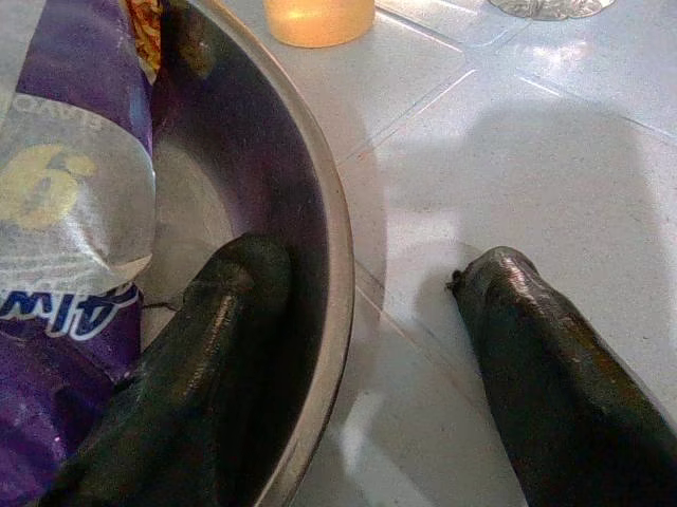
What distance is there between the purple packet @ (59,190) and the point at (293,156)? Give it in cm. Roughly 4.8 cm
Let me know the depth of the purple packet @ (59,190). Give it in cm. Roughly 8.5 cm
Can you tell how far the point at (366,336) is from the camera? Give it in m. Roughly 0.103 m
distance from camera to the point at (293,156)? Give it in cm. Roughly 9.5 cm
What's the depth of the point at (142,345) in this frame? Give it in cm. Roughly 9.3 cm
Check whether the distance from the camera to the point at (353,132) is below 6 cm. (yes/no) No
